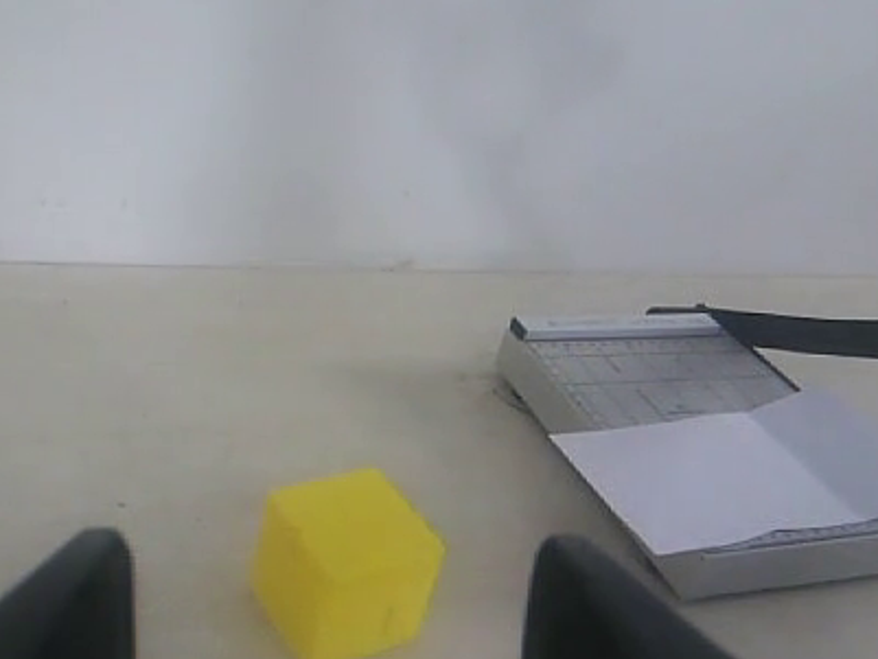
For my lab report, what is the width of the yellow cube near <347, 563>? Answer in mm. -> 88 mm
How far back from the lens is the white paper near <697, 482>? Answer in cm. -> 59.8 cm
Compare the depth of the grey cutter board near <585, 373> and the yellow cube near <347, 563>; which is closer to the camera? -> The yellow cube
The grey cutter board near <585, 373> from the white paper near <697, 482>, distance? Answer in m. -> 0.110 m
